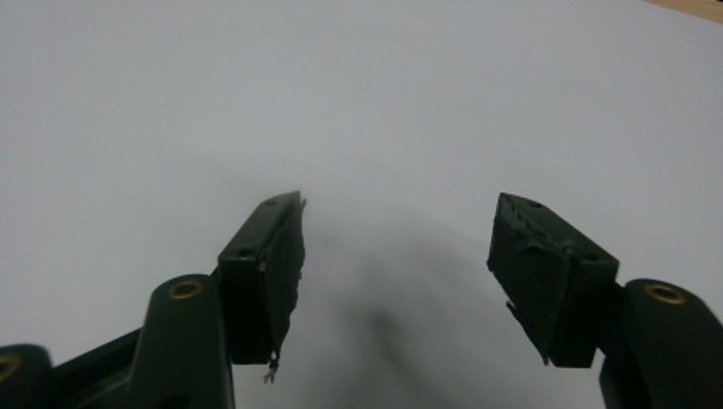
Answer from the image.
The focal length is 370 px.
Of the point at x=358, y=270 and the point at x=444, y=86, nearest the camera position is the point at x=358, y=270.
The camera sees the point at x=302, y=94 at a depth of 19.2 cm.
Behind the point at x=713, y=186, at a greater camera distance, sits the point at x=468, y=28, by 5.5 cm.
From the point at x=713, y=186 to the point at x=302, y=94 it is 21.4 cm.
The point at x=364, y=108 lies at roughly 19.1 cm from the camera.
